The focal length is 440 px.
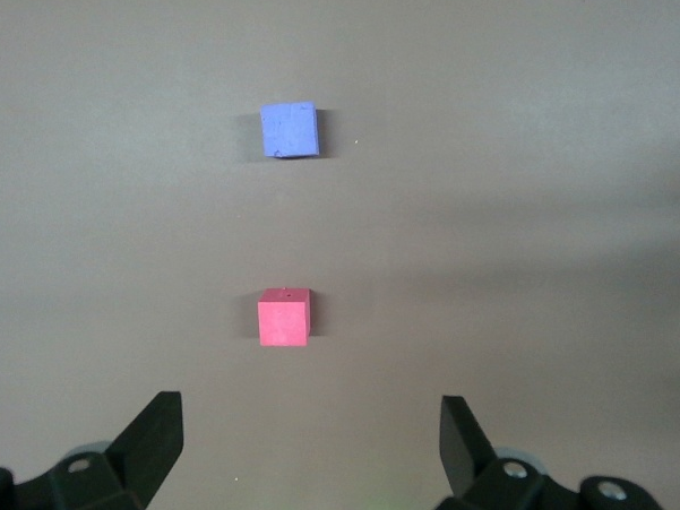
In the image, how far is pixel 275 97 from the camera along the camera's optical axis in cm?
55.6

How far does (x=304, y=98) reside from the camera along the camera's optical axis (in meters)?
0.556

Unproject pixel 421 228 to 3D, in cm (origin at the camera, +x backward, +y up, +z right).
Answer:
(-58.7, 3.5, 10.9)

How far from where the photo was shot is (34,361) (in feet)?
2.073

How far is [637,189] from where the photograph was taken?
1.877 ft

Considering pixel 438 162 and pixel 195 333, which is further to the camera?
pixel 195 333

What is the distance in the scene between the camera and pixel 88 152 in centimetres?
57.2

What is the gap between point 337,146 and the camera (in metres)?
0.567

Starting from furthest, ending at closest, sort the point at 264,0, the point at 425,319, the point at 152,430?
the point at 425,319 > the point at 264,0 > the point at 152,430

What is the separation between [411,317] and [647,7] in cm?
48.2

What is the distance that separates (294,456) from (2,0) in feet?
2.354

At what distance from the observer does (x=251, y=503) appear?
0.675m

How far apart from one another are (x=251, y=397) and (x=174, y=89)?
0.435m

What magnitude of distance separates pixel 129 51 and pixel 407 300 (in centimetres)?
48.4

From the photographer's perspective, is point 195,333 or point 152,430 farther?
point 195,333

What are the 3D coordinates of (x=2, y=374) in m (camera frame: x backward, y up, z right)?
(-0.637, -0.176, -0.494)

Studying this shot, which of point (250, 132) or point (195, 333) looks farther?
point (195, 333)

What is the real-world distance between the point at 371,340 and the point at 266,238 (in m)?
0.205

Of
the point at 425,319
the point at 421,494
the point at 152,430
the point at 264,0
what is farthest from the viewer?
the point at 421,494

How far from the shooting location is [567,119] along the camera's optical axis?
556 millimetres

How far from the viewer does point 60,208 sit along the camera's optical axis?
58.8 cm

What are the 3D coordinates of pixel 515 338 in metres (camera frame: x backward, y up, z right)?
(-0.615, -0.118, 0.247)

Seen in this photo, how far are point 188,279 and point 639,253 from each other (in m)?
0.617
